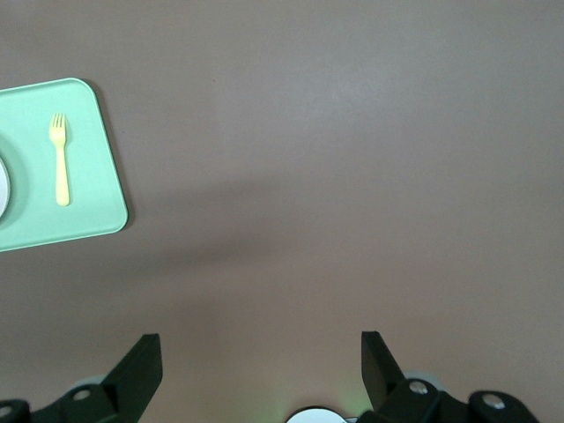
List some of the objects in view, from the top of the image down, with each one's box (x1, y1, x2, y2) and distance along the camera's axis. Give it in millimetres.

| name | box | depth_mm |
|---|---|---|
| mint green tray | [0, 78, 128, 251] | 606 |
| yellow fork | [49, 113, 70, 206] | 569 |
| white plate | [0, 159, 10, 216] | 588 |

